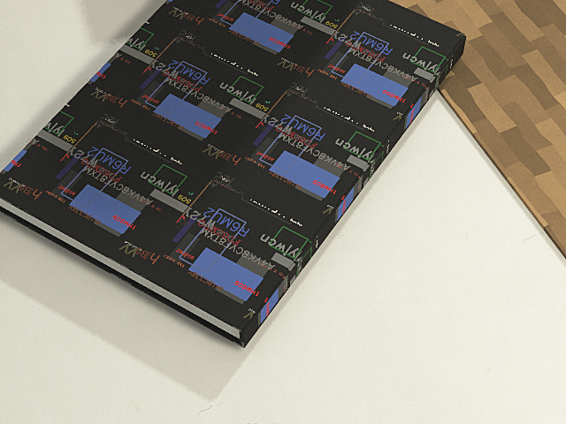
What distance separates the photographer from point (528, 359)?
1.569ft

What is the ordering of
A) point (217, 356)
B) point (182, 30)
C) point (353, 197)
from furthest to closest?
point (182, 30), point (353, 197), point (217, 356)

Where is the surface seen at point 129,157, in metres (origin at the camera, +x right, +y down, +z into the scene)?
(-0.062, -0.022, 0.515)

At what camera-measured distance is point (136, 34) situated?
556 mm

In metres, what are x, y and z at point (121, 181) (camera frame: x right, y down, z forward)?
(-0.065, -0.012, 0.508)

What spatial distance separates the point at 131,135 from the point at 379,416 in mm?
156

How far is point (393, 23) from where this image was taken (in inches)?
22.10

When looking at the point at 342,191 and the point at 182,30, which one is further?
the point at 182,30

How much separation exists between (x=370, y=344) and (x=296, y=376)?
31 millimetres

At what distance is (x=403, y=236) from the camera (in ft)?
1.676

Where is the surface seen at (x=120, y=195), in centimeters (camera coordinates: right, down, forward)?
(-6.5, -0.7, 50.3)

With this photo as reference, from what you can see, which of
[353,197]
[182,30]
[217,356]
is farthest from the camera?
[182,30]

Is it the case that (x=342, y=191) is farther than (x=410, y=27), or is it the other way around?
(x=410, y=27)

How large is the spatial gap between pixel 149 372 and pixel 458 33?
20.7 centimetres

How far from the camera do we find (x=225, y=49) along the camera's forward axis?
1.807ft

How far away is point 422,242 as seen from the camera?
1.670ft

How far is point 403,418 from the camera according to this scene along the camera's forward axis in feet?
1.519

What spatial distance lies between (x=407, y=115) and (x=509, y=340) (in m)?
0.108

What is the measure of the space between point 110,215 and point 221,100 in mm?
74

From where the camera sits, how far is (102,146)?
1.700 ft

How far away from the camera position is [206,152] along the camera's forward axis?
517 mm

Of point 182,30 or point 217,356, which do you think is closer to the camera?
point 217,356

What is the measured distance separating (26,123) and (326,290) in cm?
15.2
